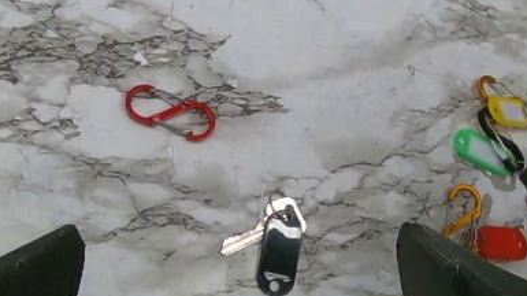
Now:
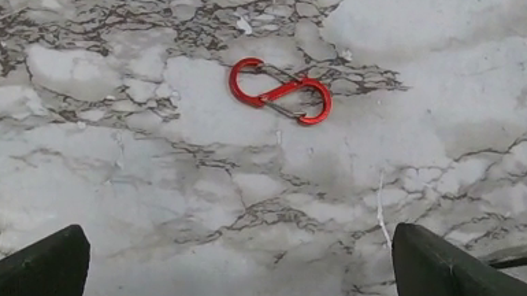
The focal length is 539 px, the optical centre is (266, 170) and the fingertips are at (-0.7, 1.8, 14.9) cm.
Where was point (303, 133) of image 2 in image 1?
[191, 148]
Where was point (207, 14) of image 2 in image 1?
[107, 48]
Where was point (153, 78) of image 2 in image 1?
[57, 102]
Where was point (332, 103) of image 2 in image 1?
[218, 123]
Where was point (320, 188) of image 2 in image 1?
[207, 195]
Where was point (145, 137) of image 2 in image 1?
[48, 152]
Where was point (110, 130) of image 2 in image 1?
[16, 146]
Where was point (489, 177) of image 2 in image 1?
[363, 186]
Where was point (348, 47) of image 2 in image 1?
[234, 76]
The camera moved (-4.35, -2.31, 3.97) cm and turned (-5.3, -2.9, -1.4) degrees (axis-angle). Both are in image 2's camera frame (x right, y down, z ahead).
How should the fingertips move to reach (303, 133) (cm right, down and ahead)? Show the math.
In image 1: (191, 148)
Lens distortion: small
Corrected for the turn = (191, 148) rotated by (5.3, 2.9, 1.4) degrees = (219, 96)
Parallax in x = 219 - 303 = -84 px
Pixels from centre = 219 - 266 = -47 px
Depth = (focal length × move right - pixels from centre × move ahead) / parallax = (539 × (-4.35) - (-47) × 3.97) / (-84) = (-2344.65 - (-186.59)) / (-84) = -2158.06 / (-84) = 25.7 cm
Right of the camera = (x - centre x) × depth / focal length = (303 - 266) × 25.7 / 539 = 1.8 cm
Down from the camera = (y - centre y) × depth / focal length = (133 - 170) × 25.7 / 539 = -1.8 cm
Offset = (right, down, depth) - fingertips = (1.8, -1.8, 25.7) - (-0.7, 1.8, 14.9) = (2.5, -3.6, 10.8) cm
Between the fingers? no
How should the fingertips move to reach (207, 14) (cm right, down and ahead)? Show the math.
In image 1: (107, 48)
Lens distortion: small
Corrected for the turn = (107, 48) rotated by (5.3, 2.9, 1.4) degrees = (136, -7)
Parallax in x = 136 - 207 = -71 px
Pixels from centre = 136 - 266 = -130 px
Depth = (focal length × move right - pixels from centre × move ahead) / parallax = (539 × (-4.35) - (-130) × 3.97) / (-71) = (-2344.65 - (-516.1)) / (-71) = -1828.55 / (-71) = 25.8 cm
Right of the camera = (x - centre x) × depth / focal length = (207 - 266) × 25.8 / 539 = -2.8 cm
Down from the camera = (y - centre y) × depth / focal length = (14 - 170) × 25.8 / 539 = -7.5 cm
Offset = (right, down, depth) - fingertips = (-2.8, -7.5, 25.8) - (-0.7, 1.8, 14.9) = (-2.1, -9.3, 10.9) cm
Between the fingers? no
